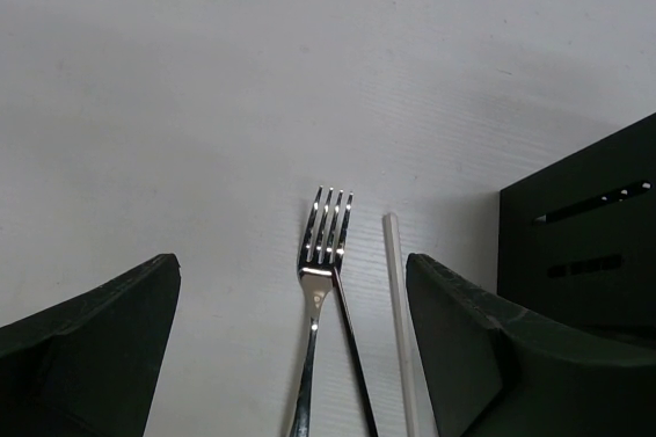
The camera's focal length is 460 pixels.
The gap from the gripper tips to the fork near (320, 260) is around 126 millimeters.
